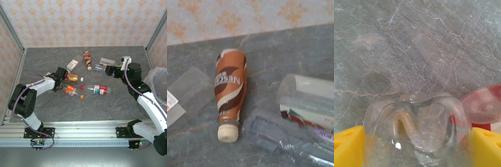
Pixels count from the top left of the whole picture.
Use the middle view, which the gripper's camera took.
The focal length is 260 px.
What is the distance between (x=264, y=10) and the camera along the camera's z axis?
1.821 feet

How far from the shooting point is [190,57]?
1.996 ft

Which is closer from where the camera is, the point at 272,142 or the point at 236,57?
the point at 272,142

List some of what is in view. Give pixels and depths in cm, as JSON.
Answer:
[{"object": "brown bottle", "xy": [231, 90], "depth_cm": 43.0}]

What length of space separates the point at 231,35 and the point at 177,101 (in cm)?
23.8

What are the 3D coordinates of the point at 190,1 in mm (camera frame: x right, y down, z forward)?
(-131, -181, 569)

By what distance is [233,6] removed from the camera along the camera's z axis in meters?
0.561

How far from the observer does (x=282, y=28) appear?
0.578 metres

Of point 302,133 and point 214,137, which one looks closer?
point 302,133

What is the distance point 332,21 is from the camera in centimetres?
54.4

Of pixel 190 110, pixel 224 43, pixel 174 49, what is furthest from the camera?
pixel 174 49

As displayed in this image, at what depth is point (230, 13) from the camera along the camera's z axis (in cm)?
57.5

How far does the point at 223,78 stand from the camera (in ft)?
1.444

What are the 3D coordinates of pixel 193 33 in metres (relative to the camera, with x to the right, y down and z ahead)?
(-0.141, -0.124, 0.639)

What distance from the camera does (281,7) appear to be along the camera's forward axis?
542mm

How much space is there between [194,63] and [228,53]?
0.149 m

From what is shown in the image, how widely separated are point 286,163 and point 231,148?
0.295 feet

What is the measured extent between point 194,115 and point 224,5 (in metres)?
0.247
